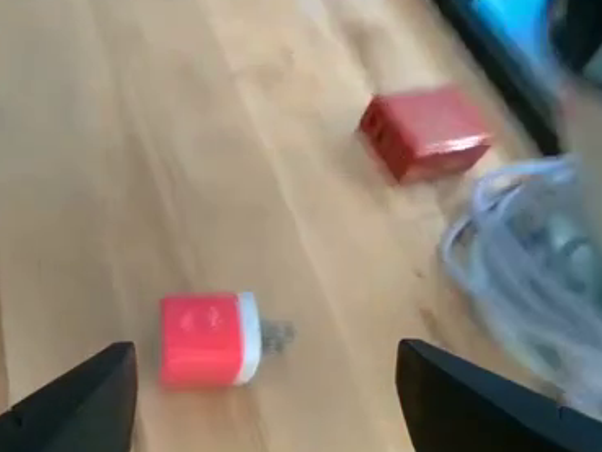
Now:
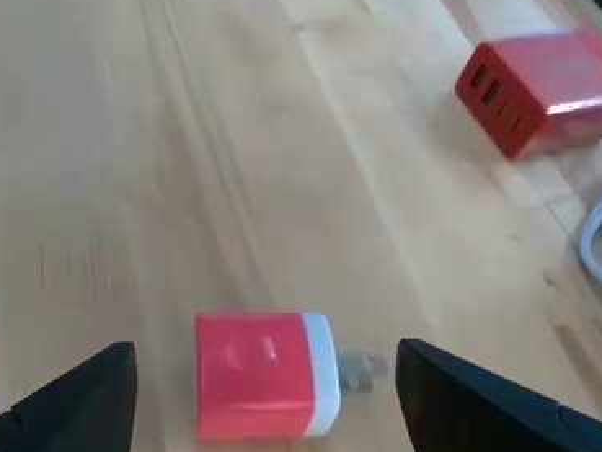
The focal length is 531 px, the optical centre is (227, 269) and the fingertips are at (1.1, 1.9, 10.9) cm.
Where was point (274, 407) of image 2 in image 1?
[215, 362]
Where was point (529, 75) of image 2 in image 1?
[409, 123]
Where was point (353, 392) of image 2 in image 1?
[272, 350]
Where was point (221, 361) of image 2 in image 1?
[178, 330]
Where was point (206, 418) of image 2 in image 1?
[167, 372]
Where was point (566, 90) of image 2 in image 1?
[436, 135]
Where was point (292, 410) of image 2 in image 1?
[228, 364]
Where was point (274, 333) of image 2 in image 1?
[216, 308]
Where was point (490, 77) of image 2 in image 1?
[381, 122]
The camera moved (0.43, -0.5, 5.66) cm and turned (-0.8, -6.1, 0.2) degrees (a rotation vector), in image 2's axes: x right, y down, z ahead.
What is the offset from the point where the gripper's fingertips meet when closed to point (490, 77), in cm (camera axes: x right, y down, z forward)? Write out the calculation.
Same point in image 1: (381, 122)
Lens distortion: small
Without the rotation = (381, 122) rotated by (0.8, 6.1, -0.2) degrees = (445, 108)
Shift in x = 445 - 490 = -45 px
Pixels from centre = 445 - 227 = 218 px
Depth = (focal length · move right - pixels from centre · move ahead) / shift = (531 · 0.43 - 218 · 5.66) / (-45) = (228.33 - 1233.88) / (-45) = -1005.55 / (-45) = 22.3 cm
Right of the camera = (x - centre x) · depth / focal length = (490 - 227) · 22.3 / 531 = 11.0 cm
Down from the camera = (y - centre y) · depth / focal length = (77 - 269) · 22.3 / 531 = -8.1 cm
Offset = (right, down, depth) - fingertips = (11.0, -8.1, 22.3) - (1.1, 1.9, 10.9) = (9.9, -10.0, 11.4) cm
Between the fingers? no
